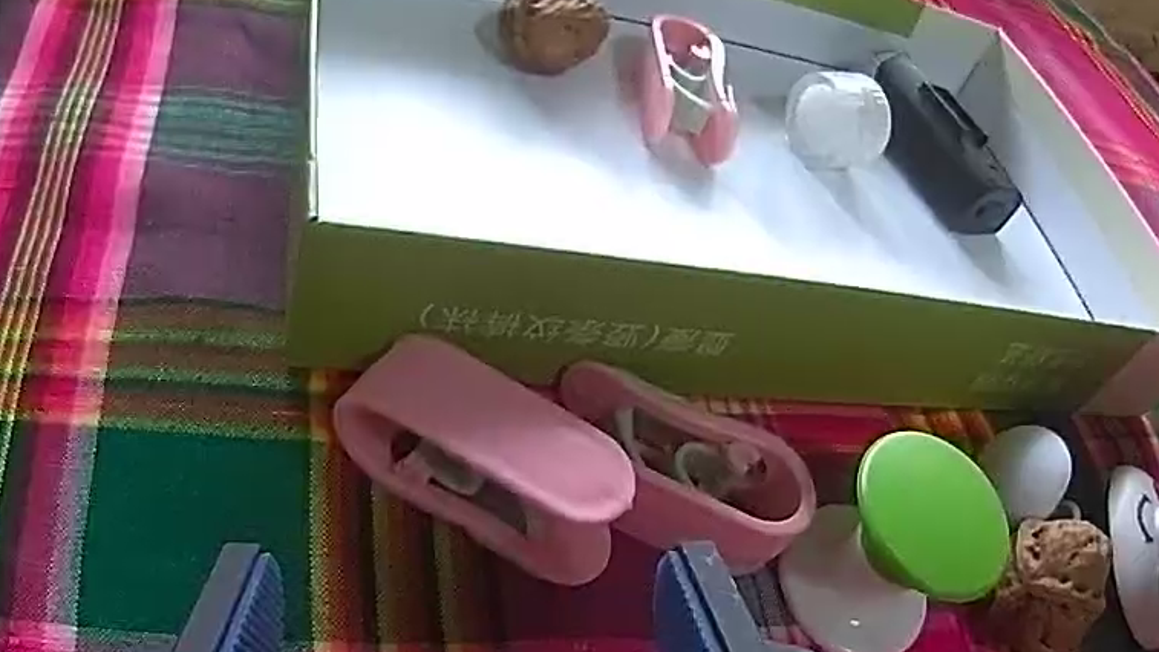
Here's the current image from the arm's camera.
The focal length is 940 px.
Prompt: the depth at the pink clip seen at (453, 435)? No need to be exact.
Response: 141 millimeters.

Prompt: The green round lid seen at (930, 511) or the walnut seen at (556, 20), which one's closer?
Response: The green round lid.

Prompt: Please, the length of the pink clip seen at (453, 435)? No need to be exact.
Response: 45 millimeters.

